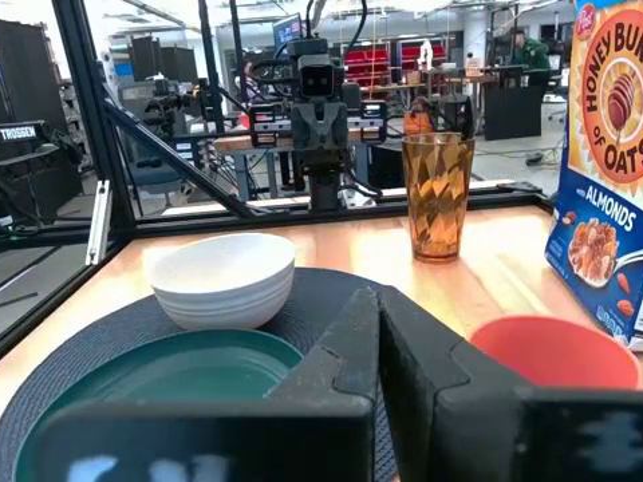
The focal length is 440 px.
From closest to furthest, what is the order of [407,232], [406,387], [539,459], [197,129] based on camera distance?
[539,459] → [406,387] → [407,232] → [197,129]

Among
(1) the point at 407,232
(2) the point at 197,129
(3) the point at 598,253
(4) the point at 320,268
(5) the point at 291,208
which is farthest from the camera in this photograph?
(2) the point at 197,129

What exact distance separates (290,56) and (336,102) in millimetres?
114

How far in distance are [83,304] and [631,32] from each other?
64.1cm

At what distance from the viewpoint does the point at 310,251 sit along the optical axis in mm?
654

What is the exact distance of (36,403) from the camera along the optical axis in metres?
0.364

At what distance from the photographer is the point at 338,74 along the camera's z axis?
1.885ft

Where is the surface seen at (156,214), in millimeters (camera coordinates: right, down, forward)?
(-326, -51, 856)

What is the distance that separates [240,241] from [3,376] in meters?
0.266

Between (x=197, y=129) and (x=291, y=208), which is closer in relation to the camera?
(x=291, y=208)

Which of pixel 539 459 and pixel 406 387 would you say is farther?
pixel 406 387

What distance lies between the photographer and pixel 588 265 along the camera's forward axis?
425 mm

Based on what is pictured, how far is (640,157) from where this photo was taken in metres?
0.346

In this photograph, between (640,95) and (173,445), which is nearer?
(173,445)

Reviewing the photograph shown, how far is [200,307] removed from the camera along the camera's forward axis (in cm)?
38.8

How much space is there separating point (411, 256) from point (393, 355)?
53.0cm

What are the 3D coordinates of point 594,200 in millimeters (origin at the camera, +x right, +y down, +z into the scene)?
(269, -40, 422)

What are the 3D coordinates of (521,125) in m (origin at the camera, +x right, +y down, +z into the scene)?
(2.683, -1.552, 5.752)

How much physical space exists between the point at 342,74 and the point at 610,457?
1.952 feet

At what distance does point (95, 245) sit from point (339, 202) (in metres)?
0.413

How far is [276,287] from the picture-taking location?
0.414 metres

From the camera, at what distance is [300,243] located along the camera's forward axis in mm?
689

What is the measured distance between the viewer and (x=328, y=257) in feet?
2.031
